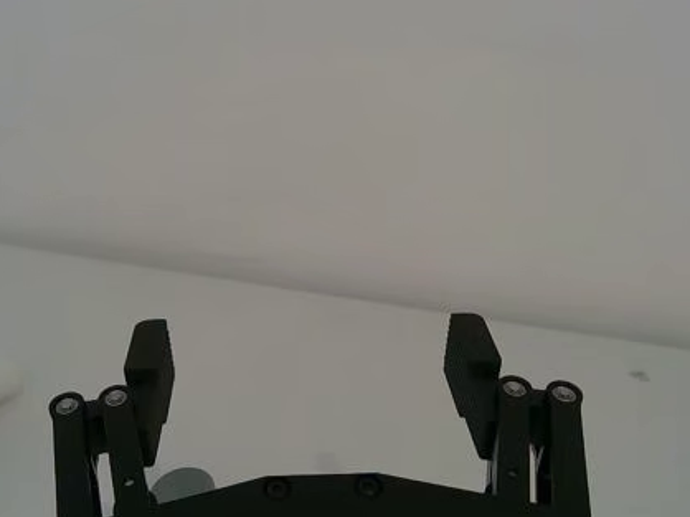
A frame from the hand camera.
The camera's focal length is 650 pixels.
Input: Given 20 cm, is point x=563, y=137 nearer the camera than that?
Output: no
Input: Find the depth of point x=563, y=460. (Unit: centimeters) A rough figure will do. Just the number.
Output: 14
Input: Camera distance of point x=677, y=108 (centimeters)? A rough figure will do. Just the number.
Output: 34
